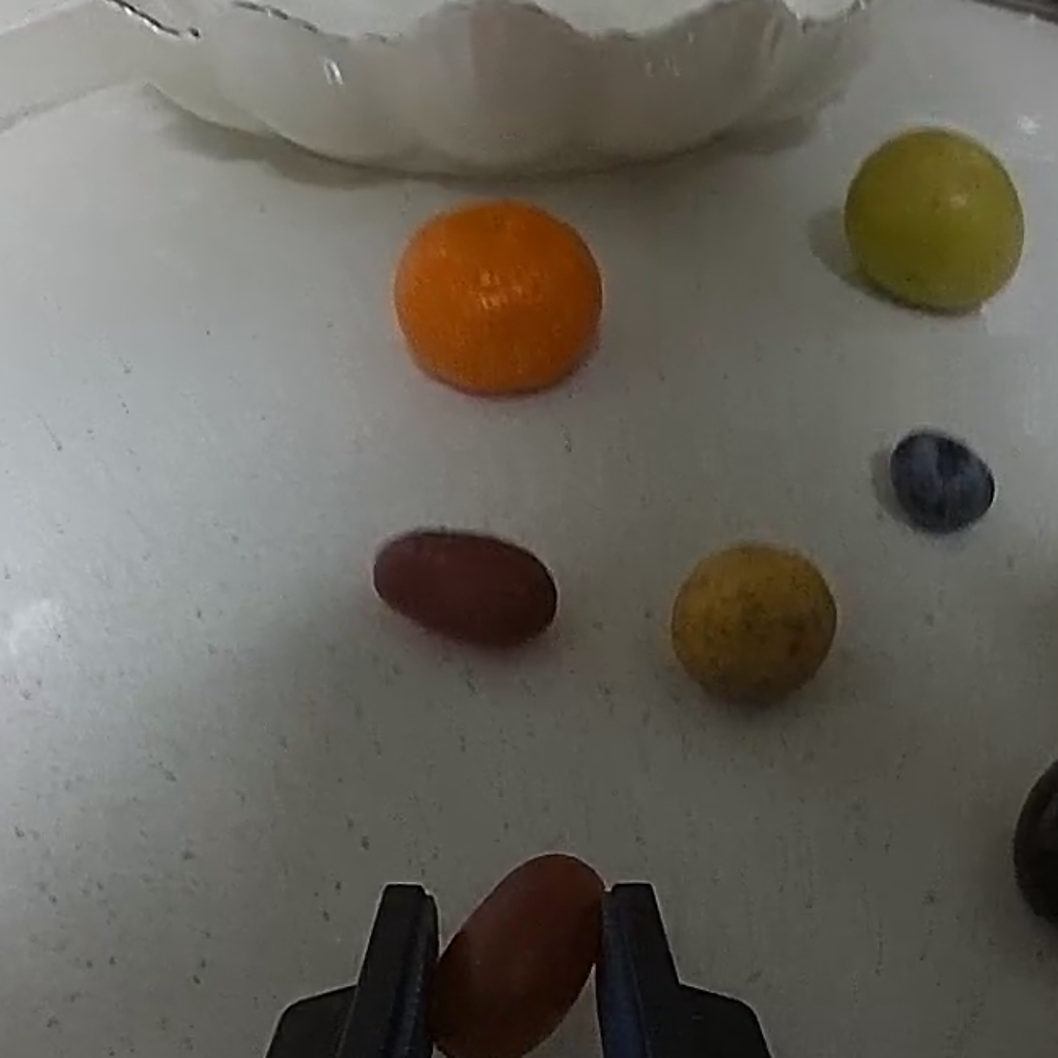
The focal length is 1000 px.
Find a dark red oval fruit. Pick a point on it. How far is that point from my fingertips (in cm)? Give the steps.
Where the fingertips would meet: pixel (514, 919), depth ≈ 13.1 cm
Dark red oval fruit: pixel (466, 585), depth ≈ 16.8 cm
Forward = object depth − fingertip depth = 16.8 − 13.1 = 3.7 cm
Right of the fingertips ≈ -0.8 cm
Down from the fingertips ≈ -4.7 cm
Straight-line distance = √(forward² + right² + down²) = √(3.7² + (-0.8)² + (-4.7)²) = 6.0 cm
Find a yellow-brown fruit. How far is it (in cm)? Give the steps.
Pixel: (751, 625)
Opposite edges: (672, 604), (832, 644)
Size in pixels = √((832 − 672)² + (644 − 604)²) = 165 px
Physical size ≈ 2.7 cm
Depth = focal length × physical size / size in pixels = 1000 × 2.7 / 165 = 16.4 cm
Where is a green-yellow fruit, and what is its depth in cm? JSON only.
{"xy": [935, 218], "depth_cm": 21.2}
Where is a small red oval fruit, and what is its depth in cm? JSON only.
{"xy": [515, 980], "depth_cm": 10.5}
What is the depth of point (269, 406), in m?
0.22
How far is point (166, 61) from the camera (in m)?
0.24
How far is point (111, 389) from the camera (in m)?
0.23
